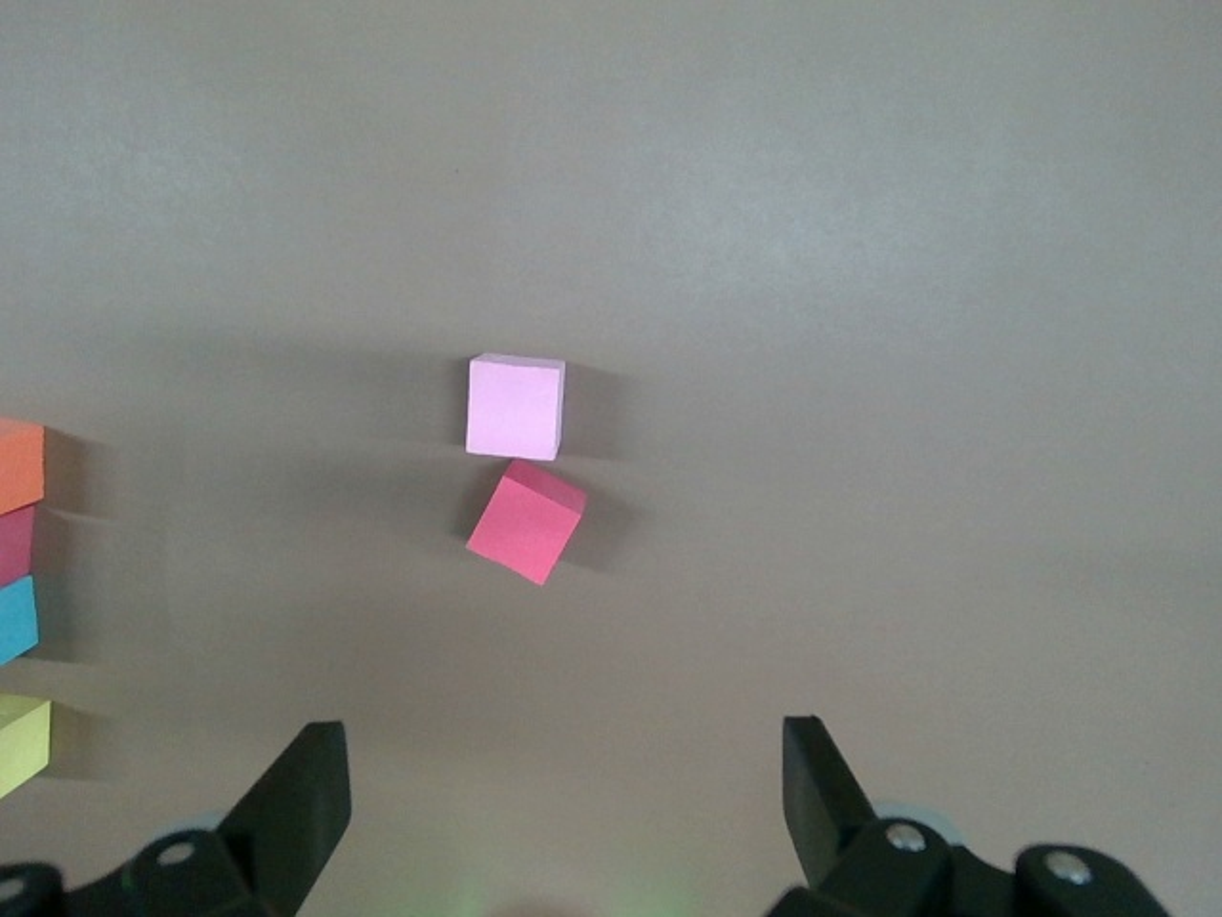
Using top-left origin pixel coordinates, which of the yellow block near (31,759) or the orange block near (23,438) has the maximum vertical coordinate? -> The yellow block.
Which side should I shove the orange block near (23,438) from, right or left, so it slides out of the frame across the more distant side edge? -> Left.
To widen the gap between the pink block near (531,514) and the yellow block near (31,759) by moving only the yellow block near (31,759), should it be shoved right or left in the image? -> Left.
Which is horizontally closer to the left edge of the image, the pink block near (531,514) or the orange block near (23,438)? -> The orange block.
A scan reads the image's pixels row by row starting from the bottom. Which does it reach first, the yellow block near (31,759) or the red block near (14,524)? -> The yellow block.
